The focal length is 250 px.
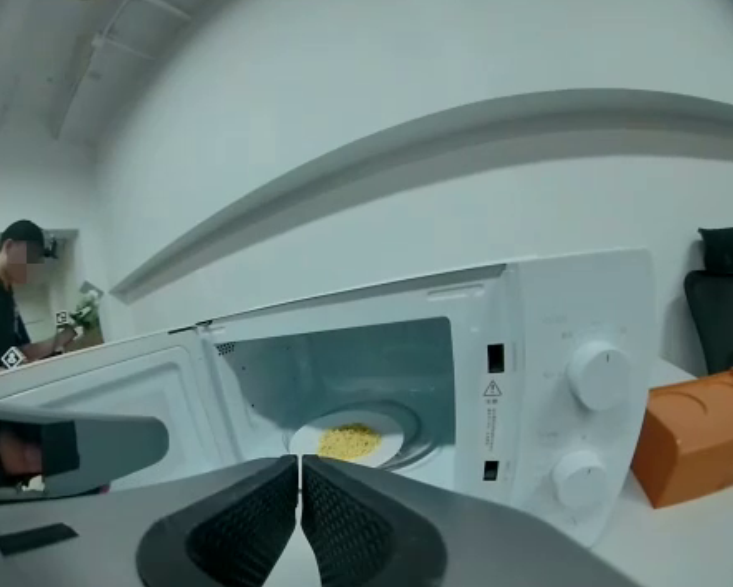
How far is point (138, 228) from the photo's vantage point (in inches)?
49.01

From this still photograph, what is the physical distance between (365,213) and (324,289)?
1.124 feet

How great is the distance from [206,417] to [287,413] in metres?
0.177

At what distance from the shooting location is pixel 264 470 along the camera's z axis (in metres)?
0.077

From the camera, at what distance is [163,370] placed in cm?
22.2

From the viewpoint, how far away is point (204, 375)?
0.872ft

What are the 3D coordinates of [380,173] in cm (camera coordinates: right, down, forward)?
(6.5, -45.0, 93.2)

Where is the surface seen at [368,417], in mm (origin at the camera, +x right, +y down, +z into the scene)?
(10, 190, 364)

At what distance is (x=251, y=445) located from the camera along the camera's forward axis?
30.0 centimetres

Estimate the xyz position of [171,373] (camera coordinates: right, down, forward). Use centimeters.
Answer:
(-23.0, 9.3, 23.0)

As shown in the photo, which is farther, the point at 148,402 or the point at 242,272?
the point at 242,272

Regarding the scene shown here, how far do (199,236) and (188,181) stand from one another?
0.990ft

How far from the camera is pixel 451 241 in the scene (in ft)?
2.885

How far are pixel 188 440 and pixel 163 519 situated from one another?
28.8 cm

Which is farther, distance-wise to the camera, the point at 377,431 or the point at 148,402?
the point at 377,431

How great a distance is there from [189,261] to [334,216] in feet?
3.207

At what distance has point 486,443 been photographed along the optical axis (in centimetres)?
19.0

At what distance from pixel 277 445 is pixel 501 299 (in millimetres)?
343

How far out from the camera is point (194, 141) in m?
1.024

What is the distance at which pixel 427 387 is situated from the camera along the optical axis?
0.465m

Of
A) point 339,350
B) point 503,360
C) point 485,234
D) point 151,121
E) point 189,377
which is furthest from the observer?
point 151,121

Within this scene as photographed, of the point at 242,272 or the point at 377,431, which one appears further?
the point at 242,272

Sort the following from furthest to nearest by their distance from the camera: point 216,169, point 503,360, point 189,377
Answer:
point 216,169, point 189,377, point 503,360
